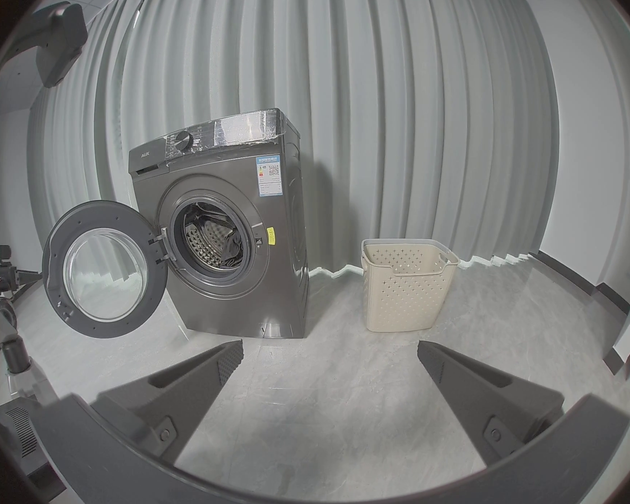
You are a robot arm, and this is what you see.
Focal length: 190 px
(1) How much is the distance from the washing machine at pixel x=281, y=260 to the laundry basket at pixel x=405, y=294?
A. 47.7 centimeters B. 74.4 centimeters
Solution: A
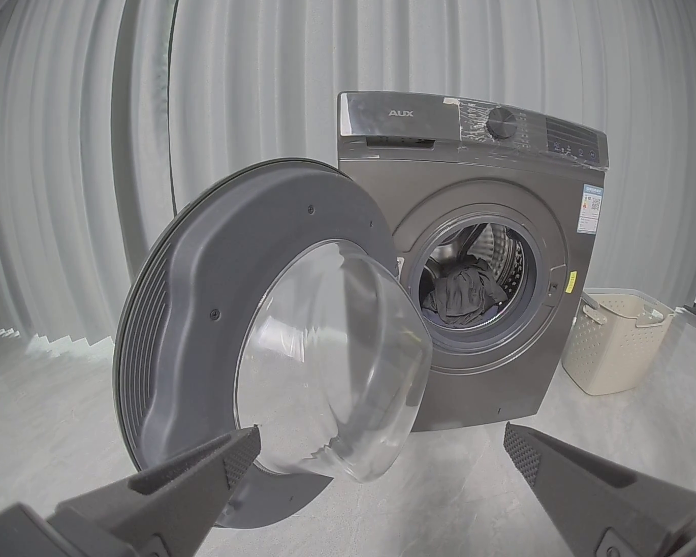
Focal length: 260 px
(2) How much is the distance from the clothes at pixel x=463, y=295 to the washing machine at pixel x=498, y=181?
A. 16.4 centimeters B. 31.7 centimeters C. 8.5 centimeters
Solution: B
